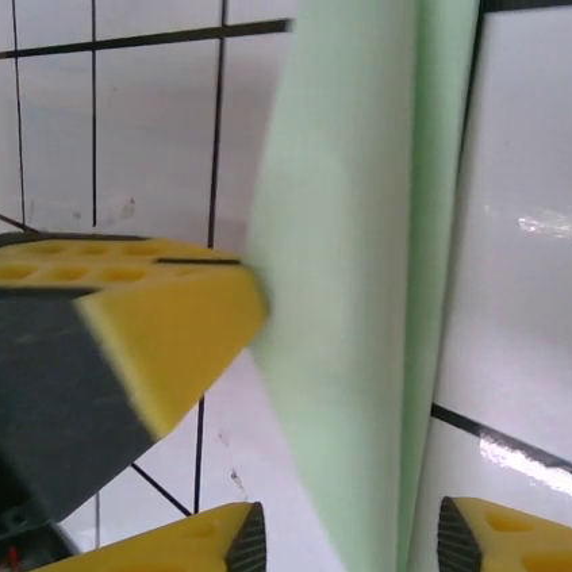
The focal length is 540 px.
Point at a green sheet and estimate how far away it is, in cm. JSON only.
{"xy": [350, 226], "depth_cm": 12.1}
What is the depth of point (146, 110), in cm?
22.2
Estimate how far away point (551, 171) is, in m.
0.118
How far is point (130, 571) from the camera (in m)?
0.070
